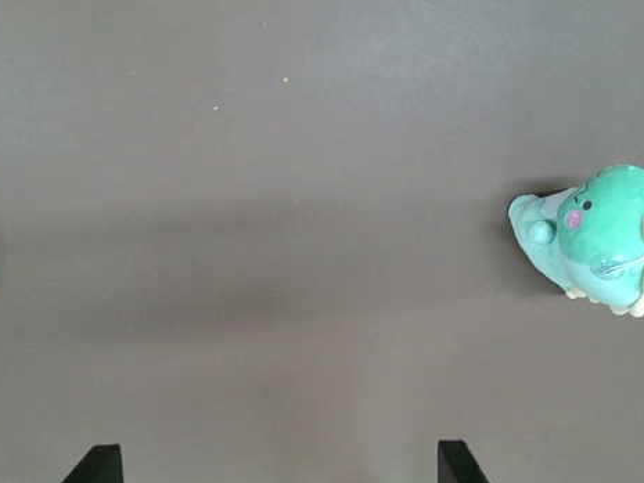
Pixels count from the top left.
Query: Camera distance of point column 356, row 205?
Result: 61.9 centimetres
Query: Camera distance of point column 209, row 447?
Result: 69.4 centimetres
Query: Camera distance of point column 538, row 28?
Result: 57.1 centimetres
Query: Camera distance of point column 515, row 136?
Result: 59.7 centimetres
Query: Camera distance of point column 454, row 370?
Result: 66.1 centimetres
